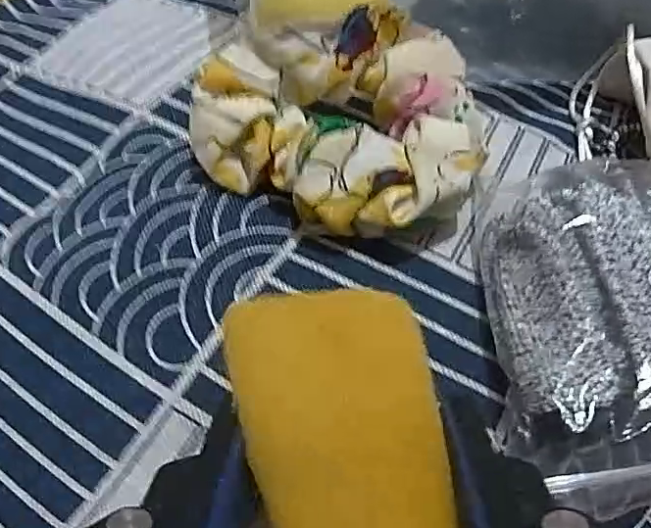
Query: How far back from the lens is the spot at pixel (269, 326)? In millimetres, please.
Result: 111 millimeters
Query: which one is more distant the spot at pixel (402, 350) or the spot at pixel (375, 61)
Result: The spot at pixel (375, 61)
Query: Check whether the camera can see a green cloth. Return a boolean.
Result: False
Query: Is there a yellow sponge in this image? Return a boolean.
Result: True
